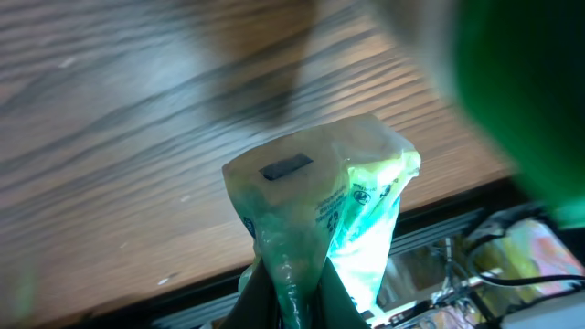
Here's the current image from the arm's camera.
(1) Determine the distance from point (392,70) to point (130,125). In cm, please.
Solution: 10.6 cm
(2) Find the depth of point (435,15). In cm, please.
Solution: 10.9 cm
(3) What's the as-the-crow-flies distance from point (237,113) to point (101,90) (cm)?
Solution: 4.6 cm
